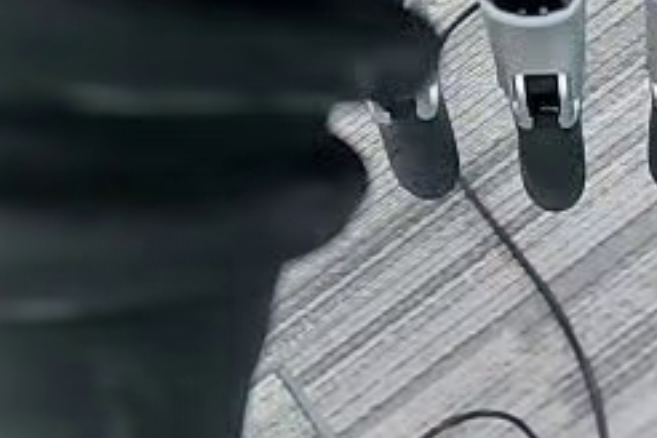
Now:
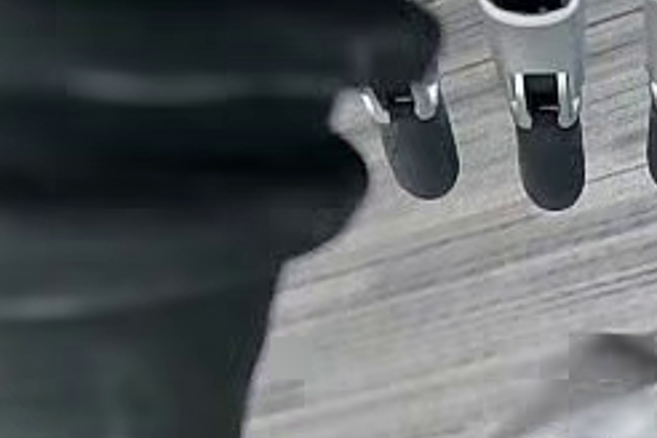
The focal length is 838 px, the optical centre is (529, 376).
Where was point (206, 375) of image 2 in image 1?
on the gripper
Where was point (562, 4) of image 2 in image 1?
on the gripper
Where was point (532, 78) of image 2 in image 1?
on the gripper
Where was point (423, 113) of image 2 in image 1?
on the gripper
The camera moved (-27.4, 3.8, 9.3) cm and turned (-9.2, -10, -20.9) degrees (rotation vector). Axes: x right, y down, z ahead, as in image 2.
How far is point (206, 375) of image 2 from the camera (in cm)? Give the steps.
In image 1: it moves with the camera, so can't triangulate
Depth ≈ 6.1 cm
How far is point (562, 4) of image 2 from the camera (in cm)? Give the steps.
In image 1: it moves with the camera, so can't triangulate
Depth ≈ 13.8 cm
